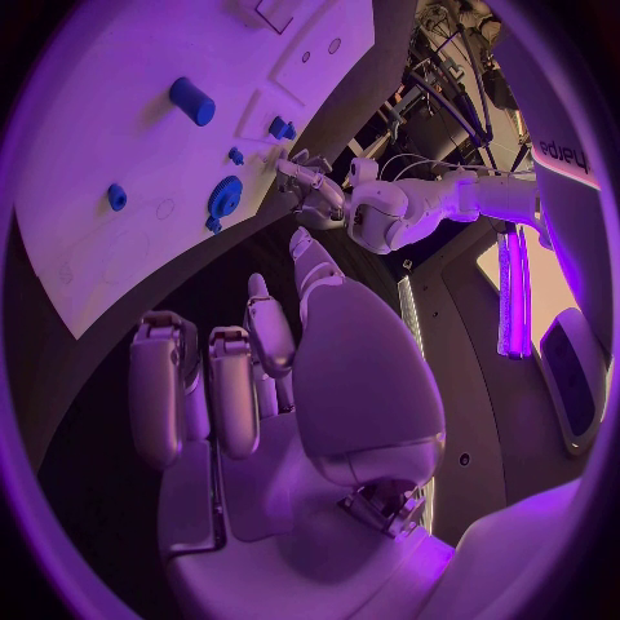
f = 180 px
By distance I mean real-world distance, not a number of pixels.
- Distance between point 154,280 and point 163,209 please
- 11.9 cm
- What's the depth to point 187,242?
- 23.4 cm
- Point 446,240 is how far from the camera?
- 231.3 cm
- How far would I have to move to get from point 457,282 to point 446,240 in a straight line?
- 94.2 cm
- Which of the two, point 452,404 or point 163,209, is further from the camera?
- point 452,404
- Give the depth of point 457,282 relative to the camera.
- 176.5 cm
